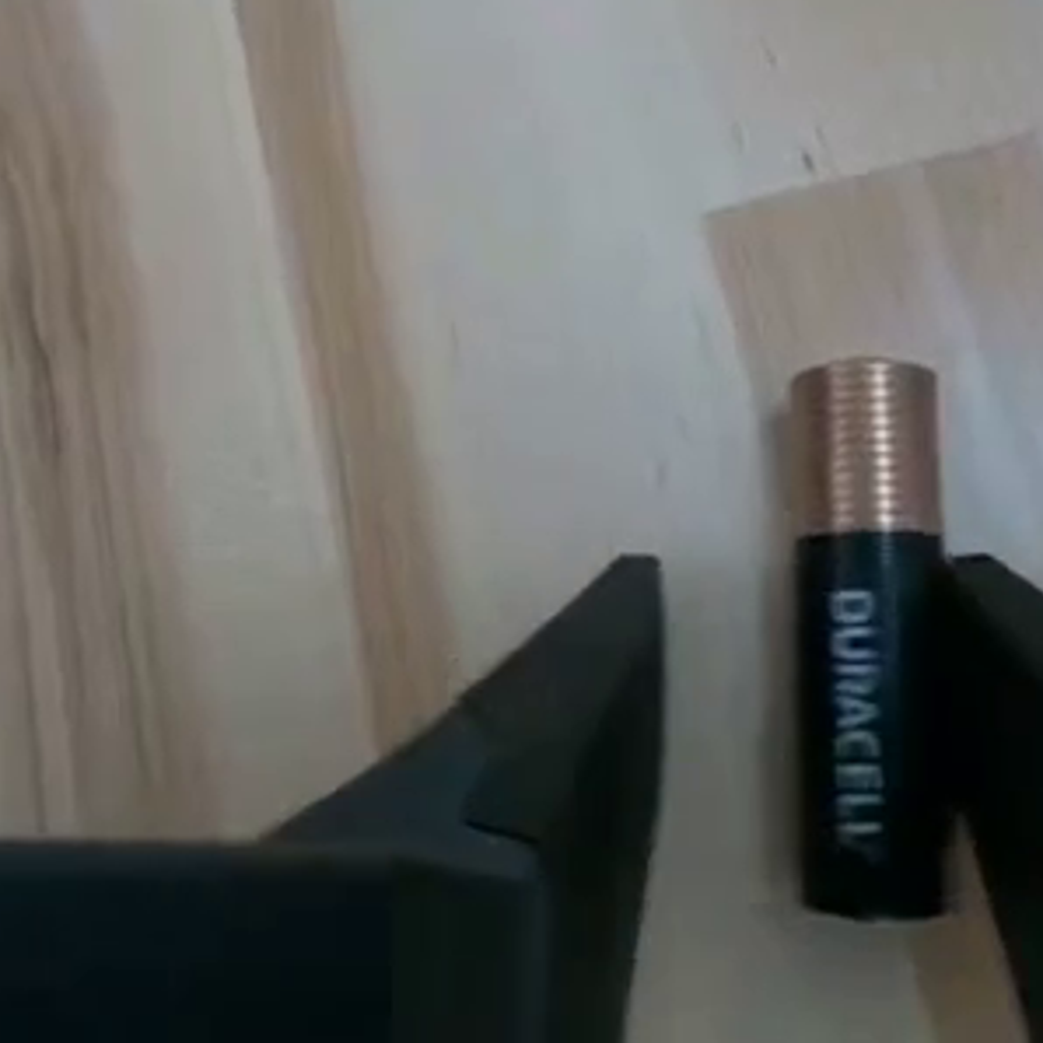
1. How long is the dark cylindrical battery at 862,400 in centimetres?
4.4 cm
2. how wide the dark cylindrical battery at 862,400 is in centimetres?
1.1 cm
